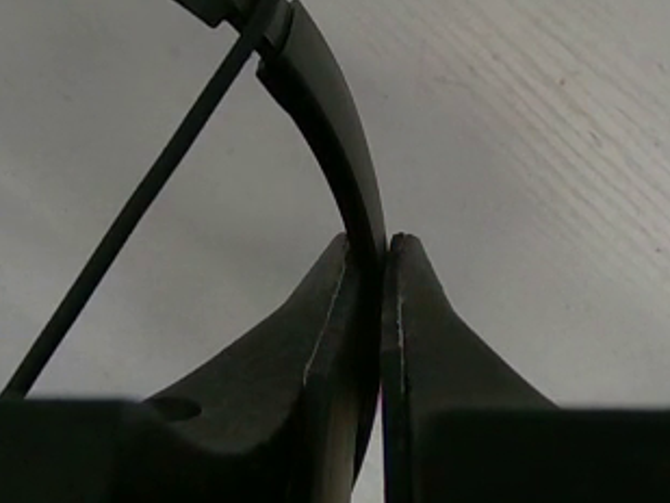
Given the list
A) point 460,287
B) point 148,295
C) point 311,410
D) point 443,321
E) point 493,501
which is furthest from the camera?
point 148,295

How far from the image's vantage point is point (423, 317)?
0.341ft

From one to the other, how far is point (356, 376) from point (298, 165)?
223 millimetres

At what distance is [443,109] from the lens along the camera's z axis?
0.294 metres

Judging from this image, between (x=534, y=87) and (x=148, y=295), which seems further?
(x=148, y=295)

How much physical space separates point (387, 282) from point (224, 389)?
0.130ft

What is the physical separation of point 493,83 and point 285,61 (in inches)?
7.59

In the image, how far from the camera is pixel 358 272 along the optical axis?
0.127 meters

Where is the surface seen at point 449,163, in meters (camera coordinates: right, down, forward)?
(0.041, -0.031, 0.297)

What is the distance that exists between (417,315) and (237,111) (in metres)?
0.215

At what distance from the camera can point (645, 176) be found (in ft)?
0.939

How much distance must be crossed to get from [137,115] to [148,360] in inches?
3.57

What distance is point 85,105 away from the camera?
0.316m

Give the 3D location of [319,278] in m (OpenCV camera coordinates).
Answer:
(-0.002, 0.004, 0.122)

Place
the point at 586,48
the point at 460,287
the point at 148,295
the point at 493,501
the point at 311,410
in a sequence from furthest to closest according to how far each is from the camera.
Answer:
1. the point at 148,295
2. the point at 460,287
3. the point at 586,48
4. the point at 311,410
5. the point at 493,501

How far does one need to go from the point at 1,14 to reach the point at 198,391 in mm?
276

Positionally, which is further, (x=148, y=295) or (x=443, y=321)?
(x=148, y=295)

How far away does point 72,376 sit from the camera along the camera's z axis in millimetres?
334

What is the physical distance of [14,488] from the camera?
3.4 centimetres

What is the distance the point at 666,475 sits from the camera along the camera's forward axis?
32mm

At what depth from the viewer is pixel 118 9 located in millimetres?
308

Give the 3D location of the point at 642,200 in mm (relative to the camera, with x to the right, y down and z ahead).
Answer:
(107, -18, 288)

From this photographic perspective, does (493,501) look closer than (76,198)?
Yes
